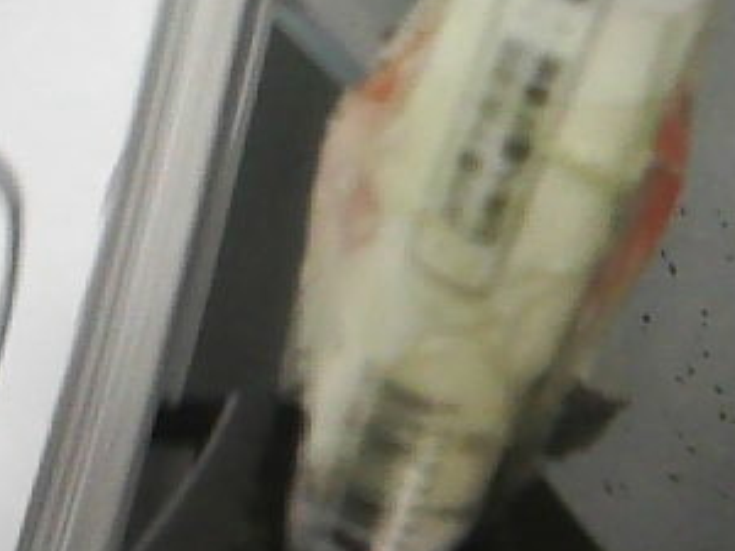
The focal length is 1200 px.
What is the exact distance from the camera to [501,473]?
9.6 centimetres

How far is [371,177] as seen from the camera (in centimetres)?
9.2

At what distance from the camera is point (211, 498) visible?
93mm

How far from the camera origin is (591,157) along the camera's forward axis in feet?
0.256

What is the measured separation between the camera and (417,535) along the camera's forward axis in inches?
3.58

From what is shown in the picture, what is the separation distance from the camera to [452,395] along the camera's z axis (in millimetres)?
86

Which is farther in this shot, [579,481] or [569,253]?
[579,481]

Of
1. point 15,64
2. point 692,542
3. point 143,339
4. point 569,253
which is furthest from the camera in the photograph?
point 692,542

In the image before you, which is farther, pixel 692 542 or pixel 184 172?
pixel 692 542

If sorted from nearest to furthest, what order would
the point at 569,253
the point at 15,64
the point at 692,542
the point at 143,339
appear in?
the point at 569,253, the point at 15,64, the point at 143,339, the point at 692,542

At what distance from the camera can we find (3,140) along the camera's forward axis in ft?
0.745

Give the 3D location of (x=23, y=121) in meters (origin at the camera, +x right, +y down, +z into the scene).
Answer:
(-0.066, -0.029, 0.229)

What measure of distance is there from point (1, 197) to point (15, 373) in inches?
1.33

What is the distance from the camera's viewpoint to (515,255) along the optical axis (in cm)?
8.2

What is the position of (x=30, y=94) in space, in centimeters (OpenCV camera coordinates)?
(-6.5, -3.5, 23.0)

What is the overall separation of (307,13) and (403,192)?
317 mm

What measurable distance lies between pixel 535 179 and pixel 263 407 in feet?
0.136

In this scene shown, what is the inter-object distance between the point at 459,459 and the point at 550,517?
10 mm

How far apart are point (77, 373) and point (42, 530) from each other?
0.098ft

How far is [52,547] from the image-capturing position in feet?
0.791

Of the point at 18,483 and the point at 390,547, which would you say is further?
the point at 18,483

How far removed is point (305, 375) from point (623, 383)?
97.0 centimetres

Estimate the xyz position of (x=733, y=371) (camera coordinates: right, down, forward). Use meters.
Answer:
(0.302, 0.077, 1.016)
